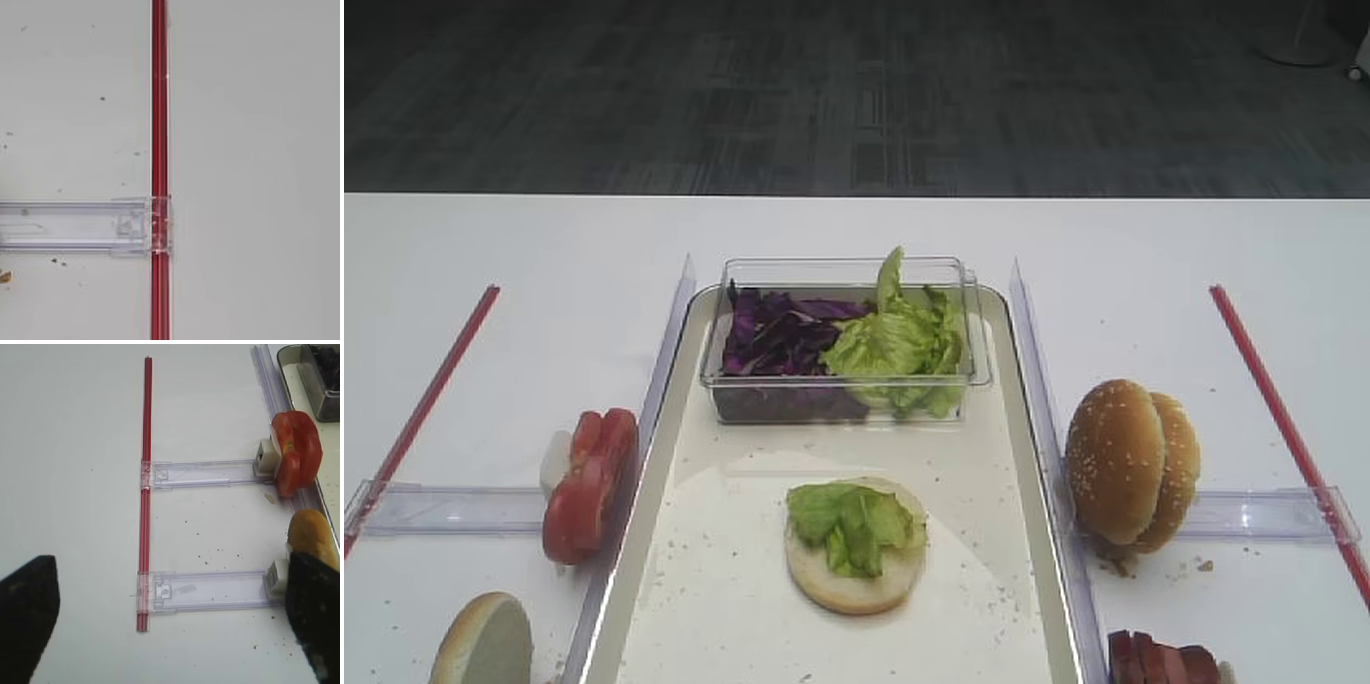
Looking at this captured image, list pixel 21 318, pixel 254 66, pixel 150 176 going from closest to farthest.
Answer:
pixel 21 318, pixel 150 176, pixel 254 66

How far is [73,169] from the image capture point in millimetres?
436

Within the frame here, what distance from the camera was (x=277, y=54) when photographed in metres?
0.509

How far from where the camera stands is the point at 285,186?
43.0 cm

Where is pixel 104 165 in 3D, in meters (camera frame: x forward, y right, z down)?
(0.439, -0.042, -0.003)

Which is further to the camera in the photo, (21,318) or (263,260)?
(263,260)

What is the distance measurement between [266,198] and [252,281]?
0.060 meters

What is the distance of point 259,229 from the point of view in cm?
40.8

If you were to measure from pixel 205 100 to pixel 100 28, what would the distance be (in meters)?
0.107

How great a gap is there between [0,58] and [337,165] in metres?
0.250

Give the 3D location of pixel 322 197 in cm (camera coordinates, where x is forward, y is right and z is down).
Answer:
(42.5, 9.3, 1.7)

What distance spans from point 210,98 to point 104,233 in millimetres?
133

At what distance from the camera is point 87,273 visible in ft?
1.266

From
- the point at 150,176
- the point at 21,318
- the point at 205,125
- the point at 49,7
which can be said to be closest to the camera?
the point at 21,318

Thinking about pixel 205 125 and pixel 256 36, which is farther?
pixel 256 36

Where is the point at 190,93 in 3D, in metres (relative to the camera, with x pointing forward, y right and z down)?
(0.481, 0.014, -0.053)

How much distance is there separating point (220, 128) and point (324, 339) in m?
0.159

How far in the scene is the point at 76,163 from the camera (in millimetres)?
438

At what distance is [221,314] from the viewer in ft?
1.220

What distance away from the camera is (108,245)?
1.305 ft

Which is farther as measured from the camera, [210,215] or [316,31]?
[316,31]

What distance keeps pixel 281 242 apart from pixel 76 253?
120 mm

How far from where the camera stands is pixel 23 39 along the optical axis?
513 mm
